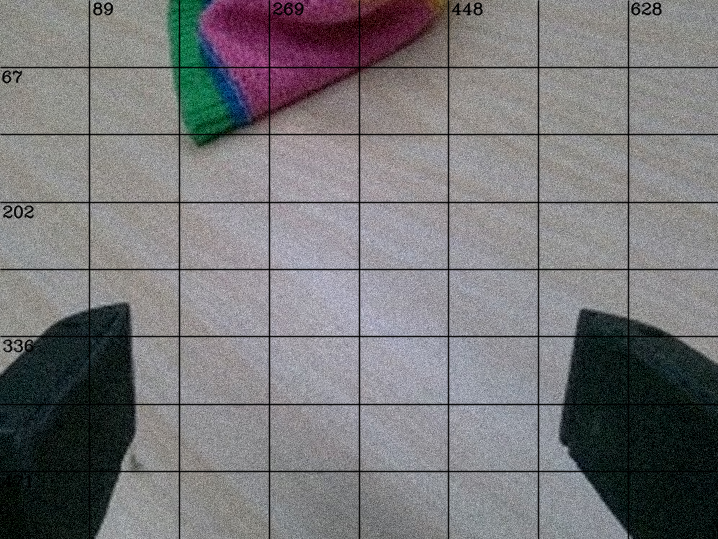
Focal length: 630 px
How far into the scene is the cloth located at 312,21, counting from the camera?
Roughly 23.2 centimeters
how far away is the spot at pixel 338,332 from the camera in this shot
Roughly 18.2 centimeters
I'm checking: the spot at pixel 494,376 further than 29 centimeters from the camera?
No
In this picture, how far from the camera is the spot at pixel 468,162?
Roughly 21.8 centimeters
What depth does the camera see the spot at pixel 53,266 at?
Roughly 20.9 centimeters
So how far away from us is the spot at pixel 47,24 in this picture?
Roughly 30.6 centimeters
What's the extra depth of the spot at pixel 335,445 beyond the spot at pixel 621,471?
Roughly 7.7 centimeters
